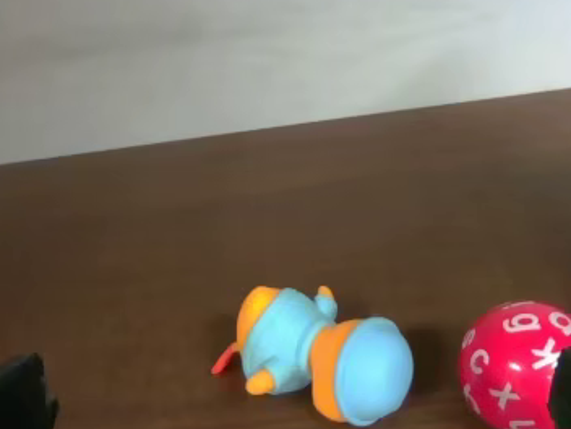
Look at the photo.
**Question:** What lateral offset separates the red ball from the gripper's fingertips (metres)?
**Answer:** About 0.10 m right, I think.

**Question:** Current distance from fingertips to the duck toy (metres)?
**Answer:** Close to 0.18 m.

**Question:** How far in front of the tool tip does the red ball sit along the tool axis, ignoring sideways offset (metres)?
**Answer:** Roughly 0.10 m.

